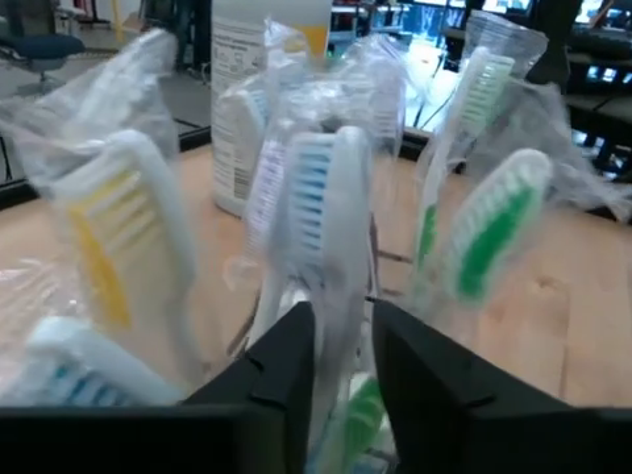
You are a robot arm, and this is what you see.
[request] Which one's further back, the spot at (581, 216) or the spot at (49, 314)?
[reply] the spot at (581, 216)
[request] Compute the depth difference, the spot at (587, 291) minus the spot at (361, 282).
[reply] roughly 28.9 centimeters
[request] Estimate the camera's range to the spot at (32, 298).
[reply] roughly 29.8 centimeters
